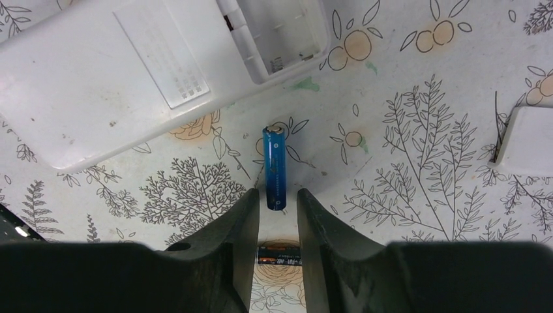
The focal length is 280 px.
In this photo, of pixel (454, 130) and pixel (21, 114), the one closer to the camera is pixel (21, 114).
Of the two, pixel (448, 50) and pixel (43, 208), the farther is pixel (43, 208).
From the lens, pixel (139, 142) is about 119 mm away.
